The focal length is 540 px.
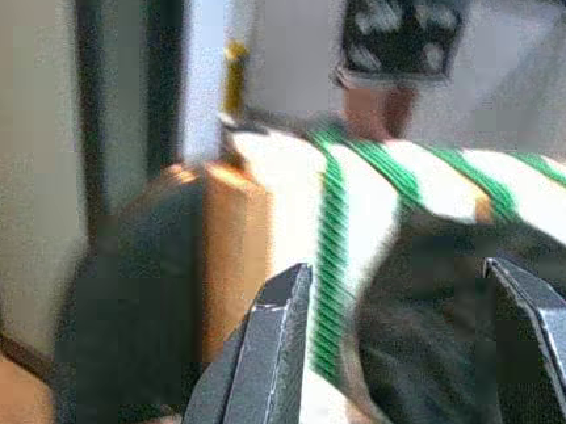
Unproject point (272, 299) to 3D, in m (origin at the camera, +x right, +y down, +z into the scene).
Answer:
(-0.002, 0.015, 0.094)

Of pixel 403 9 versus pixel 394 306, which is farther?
pixel 403 9

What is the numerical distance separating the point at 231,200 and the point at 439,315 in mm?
123

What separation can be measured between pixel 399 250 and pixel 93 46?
1.797ft

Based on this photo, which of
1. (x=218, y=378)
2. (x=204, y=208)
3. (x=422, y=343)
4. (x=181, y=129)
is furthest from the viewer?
(x=181, y=129)

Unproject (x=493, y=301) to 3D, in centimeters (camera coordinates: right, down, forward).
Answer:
(4.0, 1.7, 10.0)

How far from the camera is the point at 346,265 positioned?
0.937 ft

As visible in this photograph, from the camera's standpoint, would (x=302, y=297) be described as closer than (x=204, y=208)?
Yes

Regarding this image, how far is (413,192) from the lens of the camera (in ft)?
0.93

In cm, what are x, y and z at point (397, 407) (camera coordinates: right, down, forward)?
(4.5, 7.7, 20.7)

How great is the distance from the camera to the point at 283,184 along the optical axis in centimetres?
27.9

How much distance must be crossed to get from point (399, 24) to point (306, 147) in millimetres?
876

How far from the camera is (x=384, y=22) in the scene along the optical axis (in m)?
1.07

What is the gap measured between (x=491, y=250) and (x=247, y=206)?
0.403 ft

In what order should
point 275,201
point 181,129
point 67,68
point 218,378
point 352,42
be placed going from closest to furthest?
point 218,378, point 275,201, point 67,68, point 181,129, point 352,42

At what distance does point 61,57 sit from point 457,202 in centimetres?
59.0

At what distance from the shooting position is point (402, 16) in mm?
1072

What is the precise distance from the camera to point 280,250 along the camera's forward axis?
0.924ft

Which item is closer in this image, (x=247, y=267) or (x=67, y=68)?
(x=247, y=267)

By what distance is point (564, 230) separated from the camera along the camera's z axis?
0.31 metres

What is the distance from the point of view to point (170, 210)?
364mm

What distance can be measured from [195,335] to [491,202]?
220 mm

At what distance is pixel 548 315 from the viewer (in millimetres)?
81
